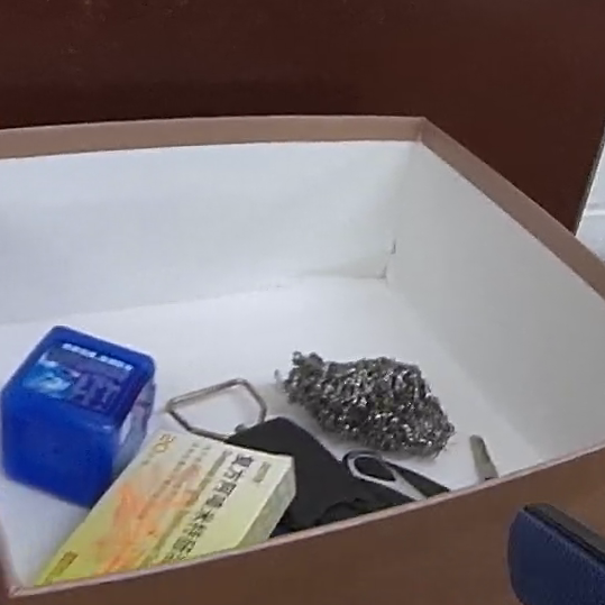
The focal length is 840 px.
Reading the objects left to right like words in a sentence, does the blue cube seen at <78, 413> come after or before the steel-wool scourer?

before

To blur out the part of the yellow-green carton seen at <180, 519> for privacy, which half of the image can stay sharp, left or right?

right

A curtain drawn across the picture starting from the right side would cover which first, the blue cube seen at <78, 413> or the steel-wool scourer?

the steel-wool scourer

